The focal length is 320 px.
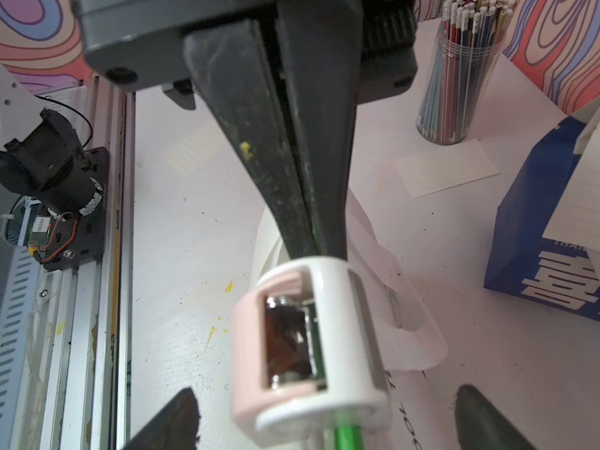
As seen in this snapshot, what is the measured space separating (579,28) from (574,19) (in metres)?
0.016

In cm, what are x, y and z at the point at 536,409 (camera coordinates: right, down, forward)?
(24.1, 17.5, 30.8)

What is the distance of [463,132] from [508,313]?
262 mm

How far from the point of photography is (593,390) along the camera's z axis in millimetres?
309

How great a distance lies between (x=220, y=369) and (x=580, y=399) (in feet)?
1.248

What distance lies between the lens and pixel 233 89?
0.306ft

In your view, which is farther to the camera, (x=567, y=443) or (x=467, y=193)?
(x=467, y=193)

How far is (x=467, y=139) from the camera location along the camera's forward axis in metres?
0.496

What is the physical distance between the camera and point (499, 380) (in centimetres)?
32.5

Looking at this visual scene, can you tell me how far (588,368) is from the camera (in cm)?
32.0

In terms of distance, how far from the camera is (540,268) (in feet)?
1.003

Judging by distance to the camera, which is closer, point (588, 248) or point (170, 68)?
point (170, 68)

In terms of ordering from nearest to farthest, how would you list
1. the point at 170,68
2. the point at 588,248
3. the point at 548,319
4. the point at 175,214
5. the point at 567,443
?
the point at 170,68 → the point at 588,248 → the point at 567,443 → the point at 548,319 → the point at 175,214

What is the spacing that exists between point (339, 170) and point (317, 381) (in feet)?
0.180

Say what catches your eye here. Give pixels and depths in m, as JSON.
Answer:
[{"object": "small pink-and-white drum-shaped stapler", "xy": [312, 356], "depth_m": 0.079}]

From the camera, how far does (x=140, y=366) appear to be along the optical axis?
381 millimetres

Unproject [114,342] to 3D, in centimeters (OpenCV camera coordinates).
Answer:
(-21.7, 13.0, 40.6)

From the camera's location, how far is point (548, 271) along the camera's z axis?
305 millimetres
